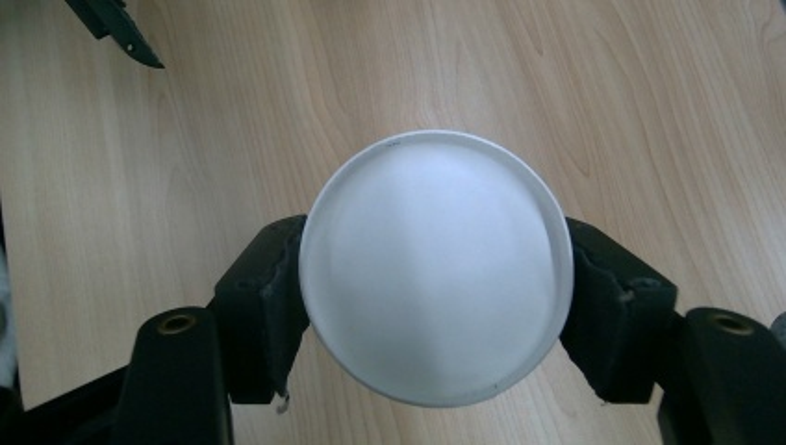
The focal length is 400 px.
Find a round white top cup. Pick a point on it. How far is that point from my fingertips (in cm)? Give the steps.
Where the fingertips would meet: at (424, 245), depth ≈ 11.2 cm
Round white top cup: at (438, 254), depth ≈ 8.1 cm
Forward = object depth - fingertip depth = 8.1 - 11.2 = -3.1 cm
Right of the fingertips ≈ 0.0 cm
Down from the fingertips ≈ 0.0 cm
Total distance = √(forward² + right² + down²) = √((-3.1)² + 0.0² + 0.0²) = 3.1 cm
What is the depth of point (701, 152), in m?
0.288
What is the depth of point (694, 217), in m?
0.280
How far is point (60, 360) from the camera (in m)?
0.269
